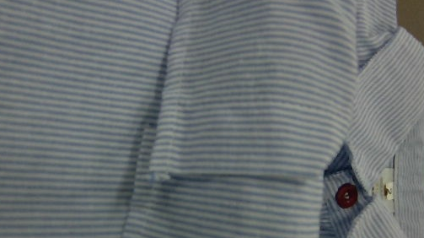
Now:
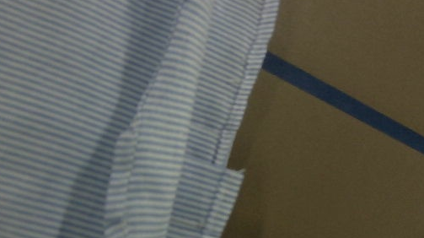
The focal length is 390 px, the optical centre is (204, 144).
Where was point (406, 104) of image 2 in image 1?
out of view
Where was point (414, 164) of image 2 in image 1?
out of view
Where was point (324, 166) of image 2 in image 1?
out of view
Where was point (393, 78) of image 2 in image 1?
out of view
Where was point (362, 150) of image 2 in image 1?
out of view
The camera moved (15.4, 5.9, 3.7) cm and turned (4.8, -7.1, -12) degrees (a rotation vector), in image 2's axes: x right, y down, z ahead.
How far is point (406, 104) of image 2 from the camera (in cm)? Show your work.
Same point in image 1: out of view, so can't triangulate
Depth ≈ 23.4 cm
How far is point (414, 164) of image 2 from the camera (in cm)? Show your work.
Same point in image 1: out of view, so can't triangulate
Depth ≈ 23.5 cm
